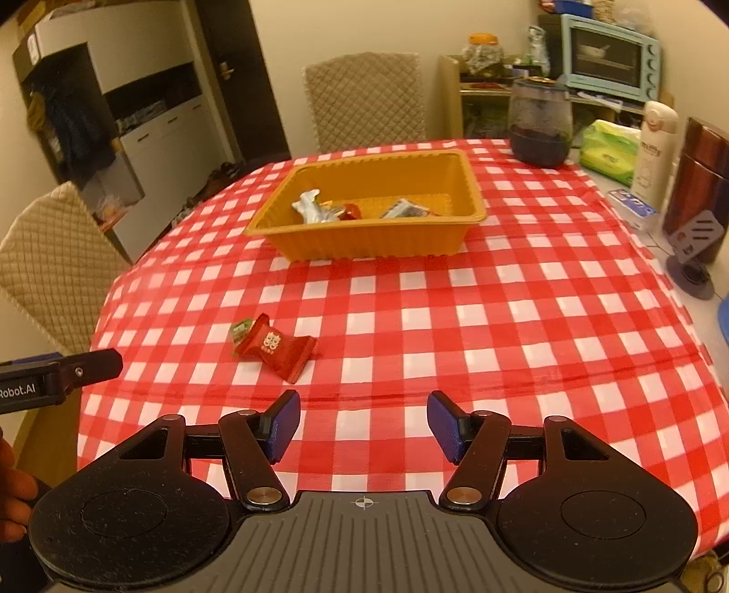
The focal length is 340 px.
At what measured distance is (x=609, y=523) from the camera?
1.58 inches

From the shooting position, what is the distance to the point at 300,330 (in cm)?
34.7

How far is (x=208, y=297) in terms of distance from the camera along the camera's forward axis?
0.41 metres

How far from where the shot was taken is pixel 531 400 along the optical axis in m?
0.25

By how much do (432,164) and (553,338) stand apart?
1.042 ft

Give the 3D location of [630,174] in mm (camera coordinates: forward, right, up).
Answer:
(444, 493, 260)

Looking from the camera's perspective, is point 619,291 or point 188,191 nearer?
point 619,291

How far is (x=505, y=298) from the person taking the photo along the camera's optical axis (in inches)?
12.99

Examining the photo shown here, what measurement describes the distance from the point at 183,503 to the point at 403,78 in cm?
132.7

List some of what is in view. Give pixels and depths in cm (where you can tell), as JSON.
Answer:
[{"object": "green tissue pack", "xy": [608, 148], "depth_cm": 46.5}, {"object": "brown flask", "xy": [700, 182]}, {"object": "tray", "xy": [377, 241], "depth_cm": 37.8}, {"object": "dark glass jar", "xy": [539, 121]}, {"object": "green candy", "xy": [239, 329], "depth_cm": 34.4}, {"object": "white bottle", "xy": [656, 152]}]

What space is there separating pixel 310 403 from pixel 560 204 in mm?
445

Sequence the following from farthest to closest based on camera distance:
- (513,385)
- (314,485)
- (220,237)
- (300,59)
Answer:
(300,59), (220,237), (513,385), (314,485)

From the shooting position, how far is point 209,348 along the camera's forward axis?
351mm

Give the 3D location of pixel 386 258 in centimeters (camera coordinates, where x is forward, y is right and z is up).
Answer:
(40.2, 2.7, 6.7)

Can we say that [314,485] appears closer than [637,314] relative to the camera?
Yes

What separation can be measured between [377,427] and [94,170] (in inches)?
96.15

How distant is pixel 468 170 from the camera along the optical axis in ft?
1.32

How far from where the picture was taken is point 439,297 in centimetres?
34.6
